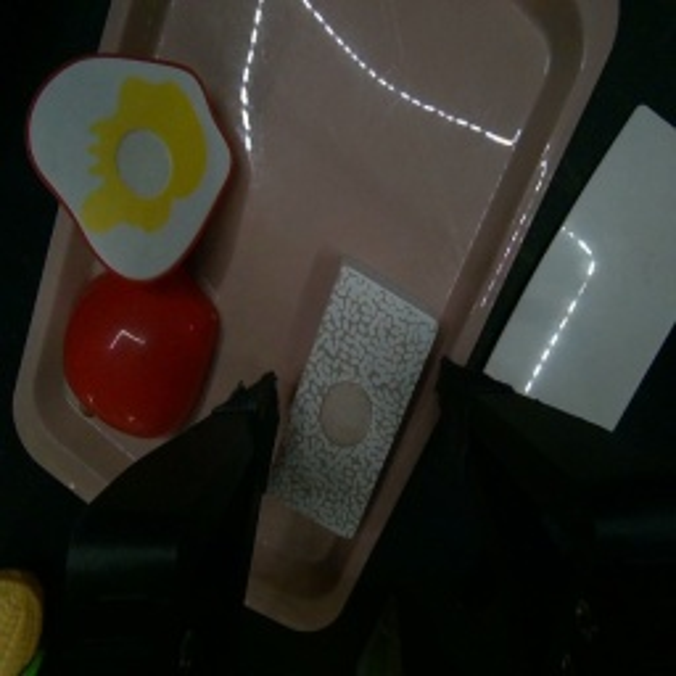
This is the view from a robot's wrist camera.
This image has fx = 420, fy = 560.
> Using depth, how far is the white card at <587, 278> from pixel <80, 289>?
Approx. 20.9cm.
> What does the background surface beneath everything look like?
dark, nearly black
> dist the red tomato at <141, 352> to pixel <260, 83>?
Approx. 9.0cm.
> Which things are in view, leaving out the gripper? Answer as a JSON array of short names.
["pink tray", "toy fried egg", "red tomato-like object", "white patterned block with an oval mark", "white flat rectangular object", "yellow textured object"]
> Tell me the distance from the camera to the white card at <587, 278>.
Approx. 16.4cm.
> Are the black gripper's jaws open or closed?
open
